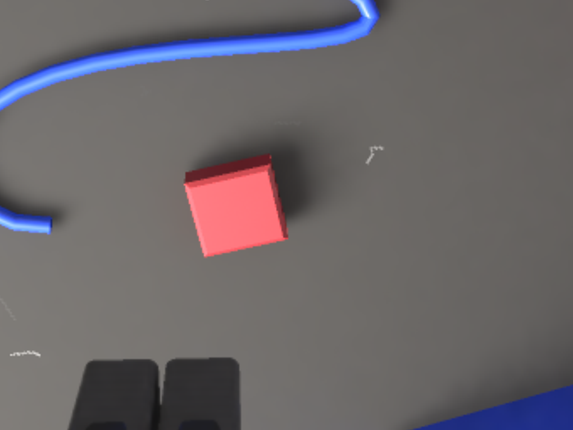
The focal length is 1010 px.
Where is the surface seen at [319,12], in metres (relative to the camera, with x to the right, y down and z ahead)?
(0.010, -0.060, 0.301)

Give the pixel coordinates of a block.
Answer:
(236, 204)

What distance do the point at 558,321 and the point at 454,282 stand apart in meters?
0.04

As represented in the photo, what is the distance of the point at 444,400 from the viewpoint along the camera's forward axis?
35.5cm

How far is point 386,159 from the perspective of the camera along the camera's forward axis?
1.050 feet

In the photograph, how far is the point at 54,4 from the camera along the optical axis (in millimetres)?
296

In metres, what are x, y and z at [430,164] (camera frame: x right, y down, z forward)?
(0.045, -0.016, 0.321)

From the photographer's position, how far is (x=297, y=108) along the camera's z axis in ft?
1.02

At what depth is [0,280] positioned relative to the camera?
330 mm

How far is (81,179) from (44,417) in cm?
9.1

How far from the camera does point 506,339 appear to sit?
347 mm

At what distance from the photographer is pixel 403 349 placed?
0.35 meters

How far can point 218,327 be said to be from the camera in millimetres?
340
